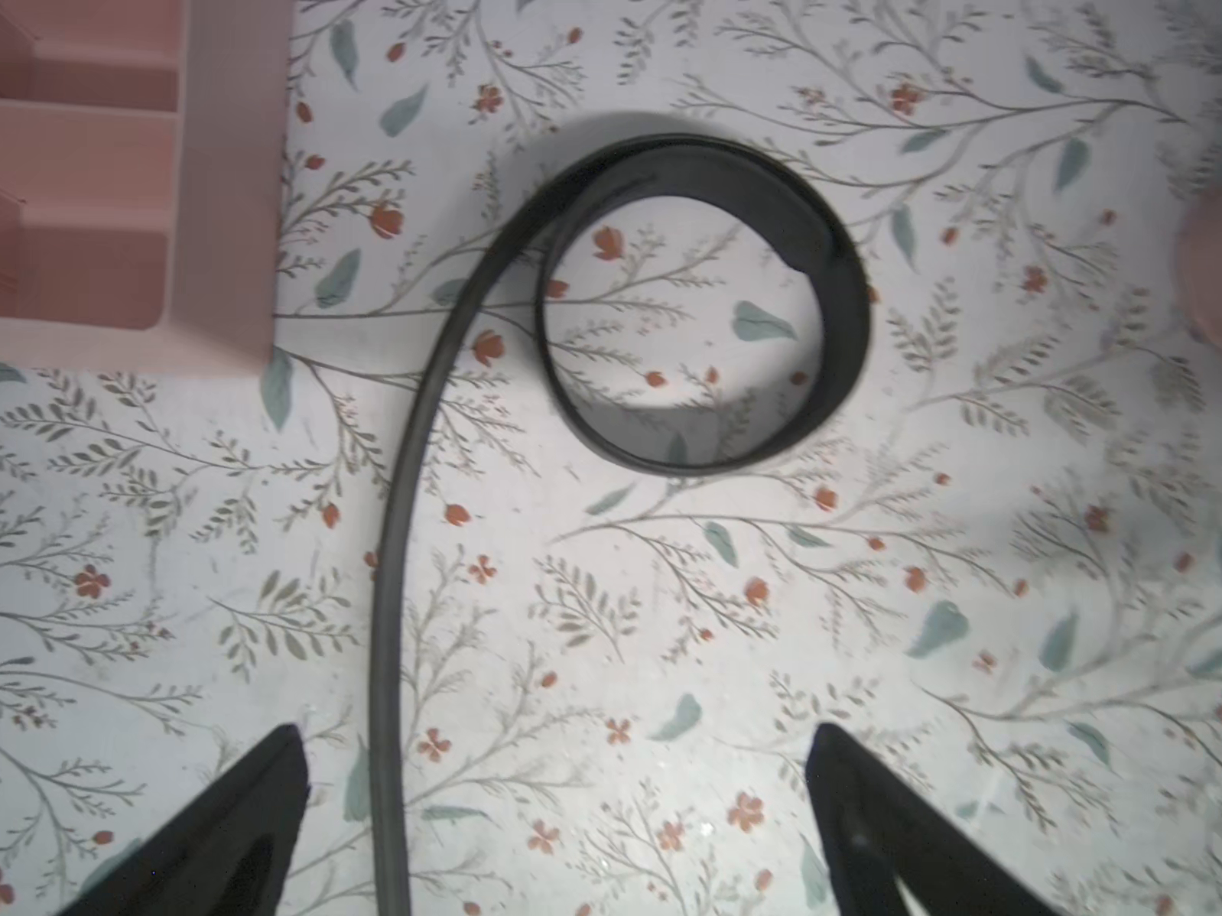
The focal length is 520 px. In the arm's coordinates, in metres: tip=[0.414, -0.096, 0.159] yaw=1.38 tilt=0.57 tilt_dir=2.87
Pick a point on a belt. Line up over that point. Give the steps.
Belt: at (694, 167)
Spot straight below the gripper: (537, 610)
Gap right in the picture ≈ 0.069 m
Gap up in the picture ≈ 0.184 m
Picture right, in the arm's axes = (cos(yaw), sin(yaw)) = (cos(1.38), sin(1.38)) = (0.190, 0.982)
Picture up, in the arm's axes = (-sin(yaw), cos(yaw)) = (-0.982, 0.190)
Move = gap right × picture right + gap up × picture up = 0.069 × (0.190, 0.982) + 0.184 × (-0.982, 0.190) = (-0.168, 0.103) m
Target = tip + move = (0.414, -0.096) + (-0.168, 0.103) = (0.246, 0.007) m
Distance to move = √((-0.168)² + 0.103²) = 0.197 m
Lined up to begin with (within 0.02 m)? 0.197 ≥ 0.02, so no
